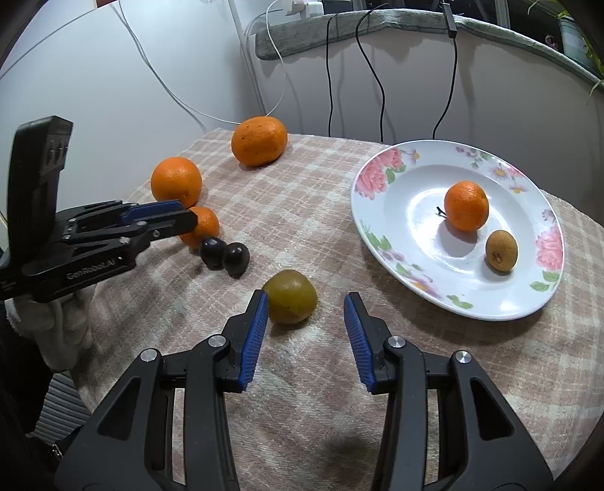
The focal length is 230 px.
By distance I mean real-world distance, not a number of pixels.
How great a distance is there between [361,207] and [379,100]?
0.350m

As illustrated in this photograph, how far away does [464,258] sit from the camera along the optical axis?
0.133 meters

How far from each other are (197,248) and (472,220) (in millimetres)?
220

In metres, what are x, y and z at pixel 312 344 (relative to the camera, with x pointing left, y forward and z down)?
(-0.005, 0.124, 0.061)

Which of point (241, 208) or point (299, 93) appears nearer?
point (241, 208)

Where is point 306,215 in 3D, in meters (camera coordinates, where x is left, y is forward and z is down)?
(-0.002, 0.199, -0.020)

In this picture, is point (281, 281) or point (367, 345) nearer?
point (367, 345)

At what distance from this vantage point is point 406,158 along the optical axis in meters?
0.185

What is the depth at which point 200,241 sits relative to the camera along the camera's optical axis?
18.4 cm

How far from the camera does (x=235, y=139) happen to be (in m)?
0.255

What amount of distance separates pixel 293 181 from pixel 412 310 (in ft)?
0.557

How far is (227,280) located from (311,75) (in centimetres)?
44.7

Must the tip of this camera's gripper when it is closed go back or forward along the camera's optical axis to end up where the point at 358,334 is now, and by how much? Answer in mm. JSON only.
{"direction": "back", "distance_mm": 43}

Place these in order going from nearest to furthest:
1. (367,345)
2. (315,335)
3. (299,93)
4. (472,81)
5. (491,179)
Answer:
(367,345), (315,335), (491,179), (472,81), (299,93)

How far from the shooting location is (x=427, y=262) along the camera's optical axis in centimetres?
13.3

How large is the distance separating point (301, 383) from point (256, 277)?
3.31 inches

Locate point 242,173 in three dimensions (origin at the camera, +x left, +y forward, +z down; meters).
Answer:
(0.076, 0.272, -0.080)

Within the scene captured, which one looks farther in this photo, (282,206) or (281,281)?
(282,206)

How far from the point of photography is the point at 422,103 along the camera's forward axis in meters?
0.326

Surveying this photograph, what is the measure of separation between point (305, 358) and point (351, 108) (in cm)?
46.1

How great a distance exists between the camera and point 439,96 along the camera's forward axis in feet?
0.970

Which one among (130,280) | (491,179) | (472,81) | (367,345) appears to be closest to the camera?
(367,345)

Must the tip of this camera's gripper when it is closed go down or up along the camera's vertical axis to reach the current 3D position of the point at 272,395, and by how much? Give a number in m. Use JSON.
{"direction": "down", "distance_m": 0.050}

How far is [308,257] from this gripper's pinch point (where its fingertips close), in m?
0.046

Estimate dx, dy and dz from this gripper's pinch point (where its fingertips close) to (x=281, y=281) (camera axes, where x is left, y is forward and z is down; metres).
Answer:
(0.014, 0.000, -0.012)

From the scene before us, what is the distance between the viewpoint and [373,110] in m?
0.395

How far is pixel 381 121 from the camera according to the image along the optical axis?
14.49 inches
